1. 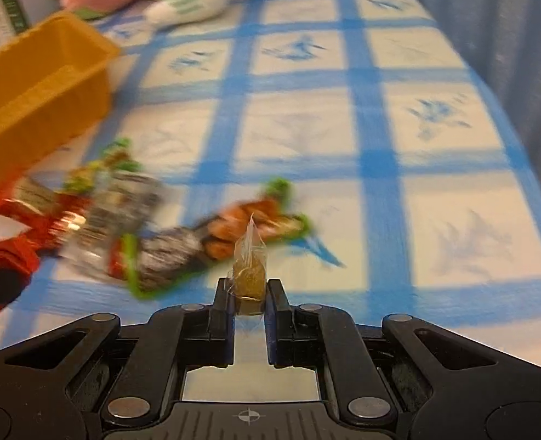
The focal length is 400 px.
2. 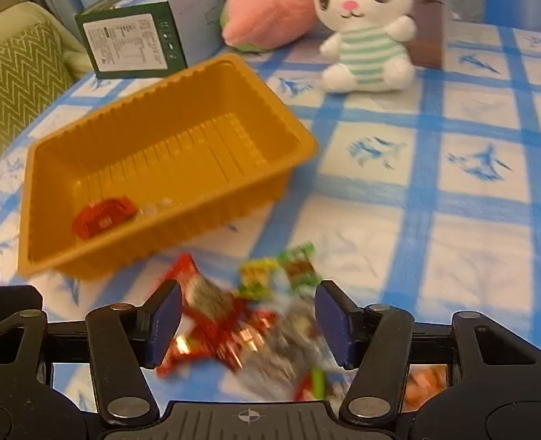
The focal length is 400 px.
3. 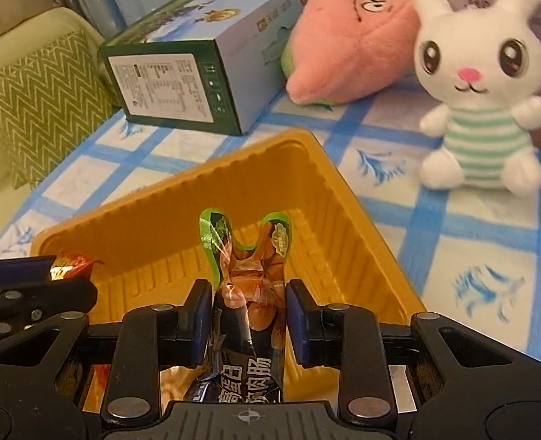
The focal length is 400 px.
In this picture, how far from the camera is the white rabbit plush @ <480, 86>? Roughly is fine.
284mm
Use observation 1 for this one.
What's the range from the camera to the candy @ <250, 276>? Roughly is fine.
133mm
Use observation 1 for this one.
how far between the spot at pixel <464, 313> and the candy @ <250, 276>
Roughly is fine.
139mm
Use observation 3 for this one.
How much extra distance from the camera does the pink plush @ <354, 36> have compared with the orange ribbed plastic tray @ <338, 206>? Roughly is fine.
115mm
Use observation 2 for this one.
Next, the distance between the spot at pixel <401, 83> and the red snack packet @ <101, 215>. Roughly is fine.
349mm
